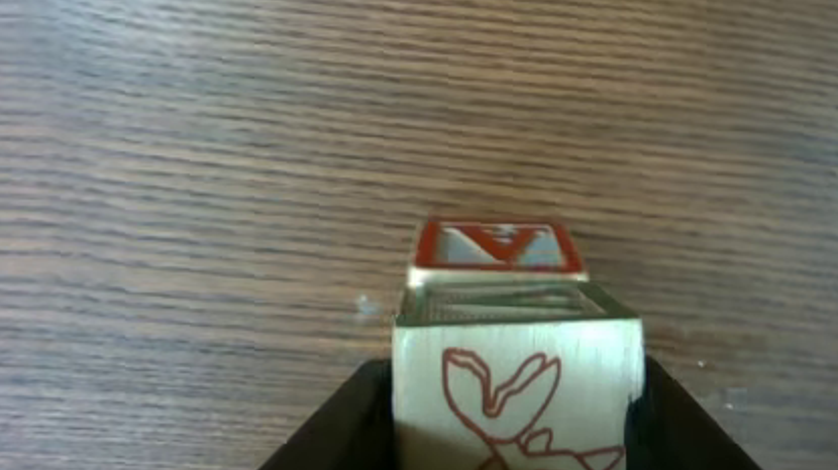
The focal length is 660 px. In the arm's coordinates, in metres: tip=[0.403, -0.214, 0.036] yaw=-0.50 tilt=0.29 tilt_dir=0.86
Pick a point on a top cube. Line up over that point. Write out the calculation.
Top cube: pixel (517, 416)
Spot straight below the gripper: (508, 394)
Gap right in the picture ≈ 0.001 m
Gap up in the picture ≈ 0.004 m
Picture right, in the arm's axes = (cos(yaw), sin(yaw)) = (cos(-0.50), sin(-0.50)) = (0.878, -0.479)
Picture up, in the arm's axes = (-sin(yaw), cos(yaw)) = (0.479, 0.878)
Move = gap right * picture right + gap up * picture up = 0.001 * (0.878, -0.479) + 0.004 * (0.479, 0.878) = (0.003, 0.003) m
New position = tip + move = (0.403, -0.214) + (0.003, 0.003) = (0.406, -0.211) m
Length of the move = sqrt(0.003^2 + 0.003^2) = 0.004 m
Lined up before the move (within 0.02 m)? 0.004 < 0.02, so yes
